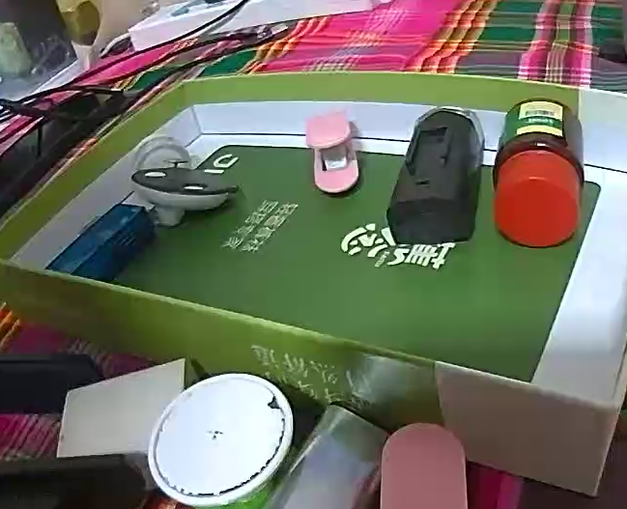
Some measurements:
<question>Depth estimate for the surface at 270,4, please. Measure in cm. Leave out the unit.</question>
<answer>50.4</answer>
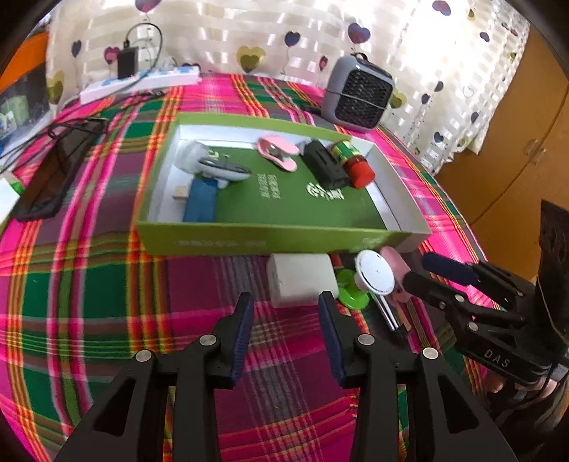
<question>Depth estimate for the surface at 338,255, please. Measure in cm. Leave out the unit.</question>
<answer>17.2</answer>
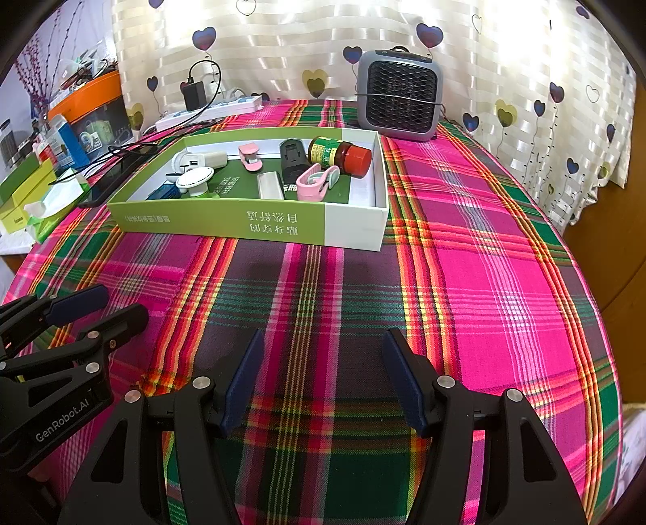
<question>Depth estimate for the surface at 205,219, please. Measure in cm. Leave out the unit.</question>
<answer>16.0</answer>
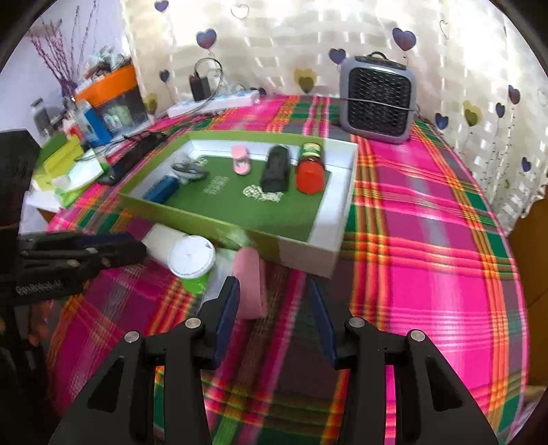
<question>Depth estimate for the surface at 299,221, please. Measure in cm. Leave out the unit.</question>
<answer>18.4</answer>
